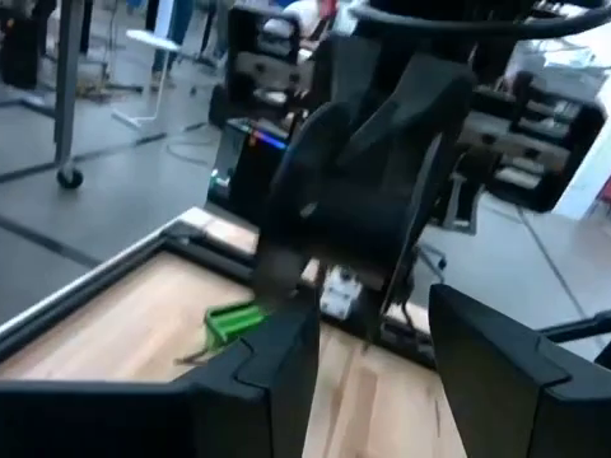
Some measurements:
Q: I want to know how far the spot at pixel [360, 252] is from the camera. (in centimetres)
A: It's about 13.2 cm away.
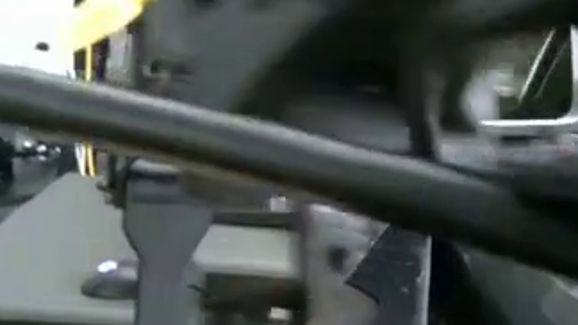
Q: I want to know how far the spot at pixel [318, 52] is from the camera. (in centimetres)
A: It's about 9.4 cm away.
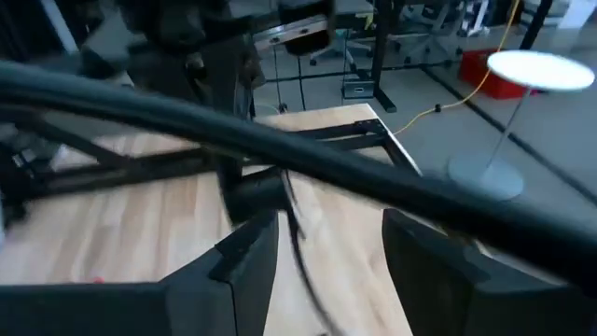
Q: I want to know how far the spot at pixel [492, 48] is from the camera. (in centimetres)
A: It's about 303.4 cm away.
